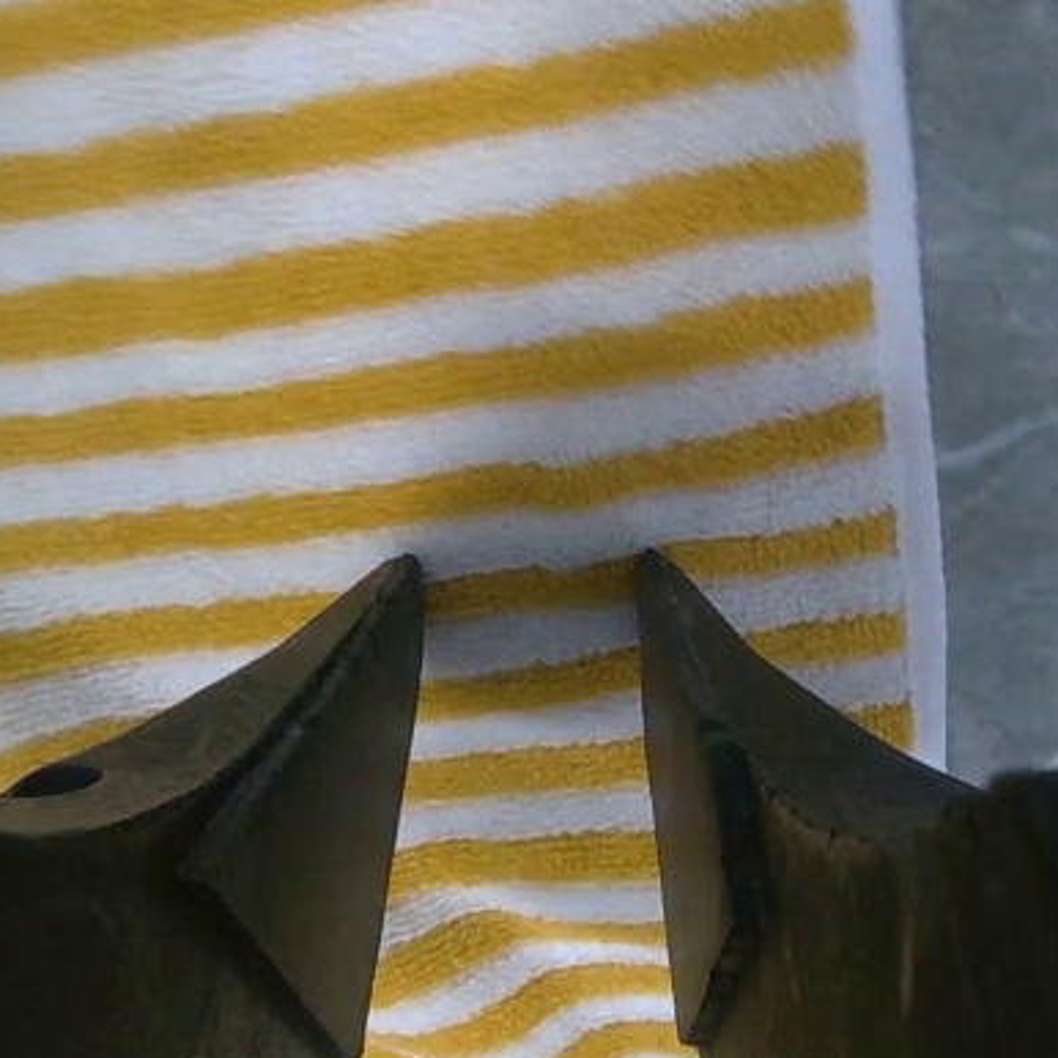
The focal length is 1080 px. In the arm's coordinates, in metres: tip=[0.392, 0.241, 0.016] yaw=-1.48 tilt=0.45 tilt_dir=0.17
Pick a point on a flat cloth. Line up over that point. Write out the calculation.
Flat cloth: at (272, 215)
Where the gripper would land: (529, 588)
Error right in the image ≈ -0.029 m
Error up in the image ≈ 0.052 m
Image right, in the arm's axes = (cos(yaw), sin(yaw)) = (cos(-1.48), sin(-1.48)) = (0.091, -0.996)
Image up, in the arm's axes = (-sin(yaw), cos(yaw)) = (0.996, 0.091)
Move = error right × image right + error up × image up = -0.029 × (0.091, -0.996) + 0.052 × (0.996, 0.091) = (0.049, 0.034) m
Target = tip + move = (0.392, 0.241) + (0.049, 0.034) = (0.441, 0.275) m
Length of the move = √(0.049² + 0.034²) = 0.060 m
Lined up to begin with (within 0.02 m)? 0.060 ≥ 0.02, so no
